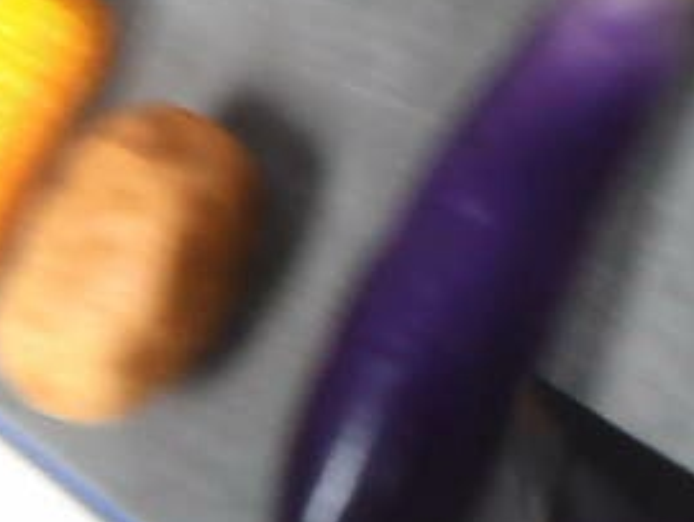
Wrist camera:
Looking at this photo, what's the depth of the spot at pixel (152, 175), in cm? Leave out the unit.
30.4
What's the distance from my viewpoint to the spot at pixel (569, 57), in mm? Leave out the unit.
257
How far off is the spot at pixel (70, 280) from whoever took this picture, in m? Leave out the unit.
0.303
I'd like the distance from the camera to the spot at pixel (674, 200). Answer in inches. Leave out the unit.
11.1
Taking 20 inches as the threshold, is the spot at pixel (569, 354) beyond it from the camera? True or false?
False
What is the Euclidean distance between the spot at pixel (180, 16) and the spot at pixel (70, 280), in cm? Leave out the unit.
10.7
